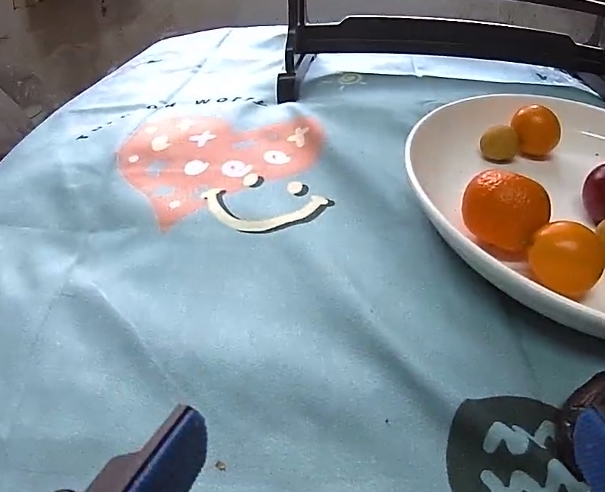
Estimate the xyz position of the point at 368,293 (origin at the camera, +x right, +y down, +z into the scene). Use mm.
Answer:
(31, 22, 217)

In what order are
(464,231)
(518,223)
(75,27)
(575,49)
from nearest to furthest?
(518,223) → (464,231) → (575,49) → (75,27)

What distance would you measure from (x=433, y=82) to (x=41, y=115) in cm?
110.4

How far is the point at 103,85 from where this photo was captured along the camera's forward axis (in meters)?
0.489

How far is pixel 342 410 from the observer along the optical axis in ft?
0.566

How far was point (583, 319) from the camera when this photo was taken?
0.156m

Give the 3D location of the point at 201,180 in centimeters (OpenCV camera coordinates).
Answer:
(-6.9, -4.4, 30.3)

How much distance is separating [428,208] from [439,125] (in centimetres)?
11.1

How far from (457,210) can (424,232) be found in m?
0.026

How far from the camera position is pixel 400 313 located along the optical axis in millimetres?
205

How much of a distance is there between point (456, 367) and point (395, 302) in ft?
0.147

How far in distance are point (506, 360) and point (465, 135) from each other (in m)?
0.183

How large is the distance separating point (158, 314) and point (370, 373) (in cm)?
10.7

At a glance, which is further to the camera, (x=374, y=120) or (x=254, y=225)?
(x=374, y=120)

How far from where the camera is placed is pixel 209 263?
0.798ft

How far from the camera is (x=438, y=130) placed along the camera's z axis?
29.3 centimetres

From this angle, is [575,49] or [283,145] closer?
[283,145]

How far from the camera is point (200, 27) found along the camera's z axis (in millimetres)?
1045

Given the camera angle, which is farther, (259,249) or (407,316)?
(259,249)

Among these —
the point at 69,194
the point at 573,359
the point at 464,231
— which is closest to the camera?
the point at 573,359

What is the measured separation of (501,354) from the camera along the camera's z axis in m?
0.181

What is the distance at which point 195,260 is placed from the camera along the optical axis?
0.246 m

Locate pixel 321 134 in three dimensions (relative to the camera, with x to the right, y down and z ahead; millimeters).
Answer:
(12, -82, 333)
